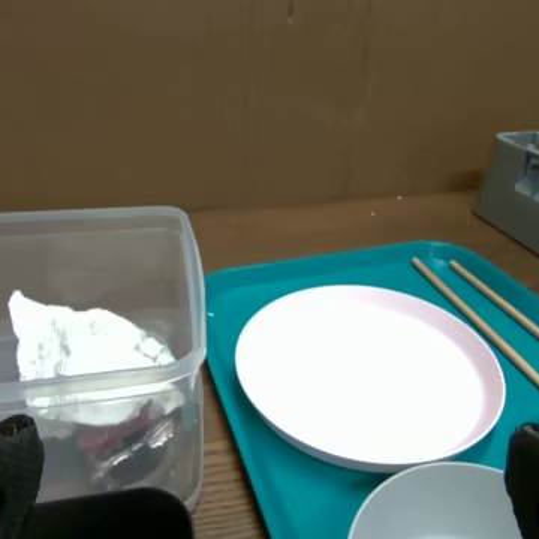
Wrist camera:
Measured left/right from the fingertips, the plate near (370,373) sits 7 centimetres right.
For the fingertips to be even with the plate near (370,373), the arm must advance 22 centimetres.
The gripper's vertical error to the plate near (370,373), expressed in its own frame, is 15 centimetres down.
